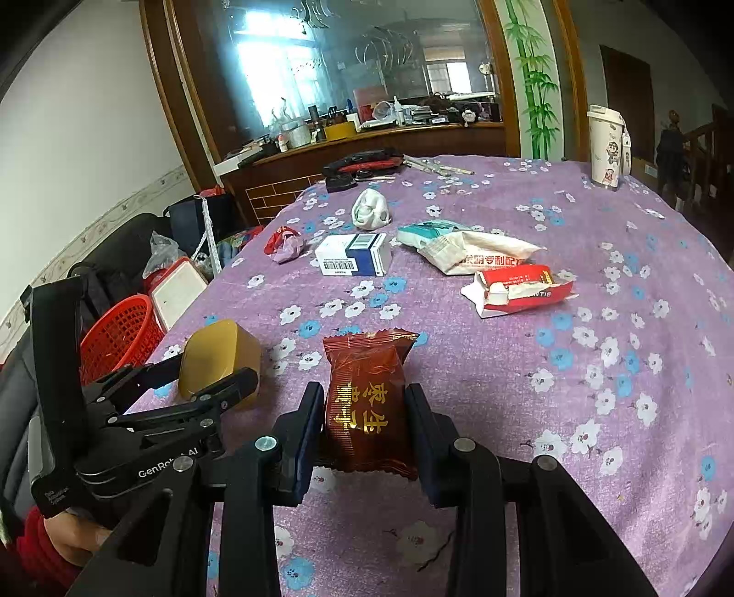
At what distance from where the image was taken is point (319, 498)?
14.5 cm

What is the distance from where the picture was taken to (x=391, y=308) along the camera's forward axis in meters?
0.257

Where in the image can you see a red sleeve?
(47,549)

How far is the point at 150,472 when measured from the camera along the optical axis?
0.086 metres

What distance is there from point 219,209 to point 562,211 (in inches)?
50.06

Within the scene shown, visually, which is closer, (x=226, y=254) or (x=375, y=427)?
(x=375, y=427)

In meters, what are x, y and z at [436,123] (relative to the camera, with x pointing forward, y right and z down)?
(0.689, 0.229, -0.590)

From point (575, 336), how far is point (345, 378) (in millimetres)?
194

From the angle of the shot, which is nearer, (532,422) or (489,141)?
(532,422)

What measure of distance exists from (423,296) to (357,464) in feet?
0.630

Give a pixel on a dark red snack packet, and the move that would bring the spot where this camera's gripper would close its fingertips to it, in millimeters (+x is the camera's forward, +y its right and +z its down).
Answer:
[365, 395], offset (-25, 0, -7)

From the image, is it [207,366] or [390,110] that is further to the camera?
[390,110]

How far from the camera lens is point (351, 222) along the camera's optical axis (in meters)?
0.425

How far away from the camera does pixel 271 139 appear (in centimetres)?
97.5

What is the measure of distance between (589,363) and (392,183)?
19.98 inches

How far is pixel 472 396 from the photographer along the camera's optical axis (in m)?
0.174

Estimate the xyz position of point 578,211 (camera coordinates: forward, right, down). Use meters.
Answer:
(0.330, 0.349, -0.170)

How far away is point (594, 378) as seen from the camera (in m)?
0.150

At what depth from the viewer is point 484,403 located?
168 millimetres
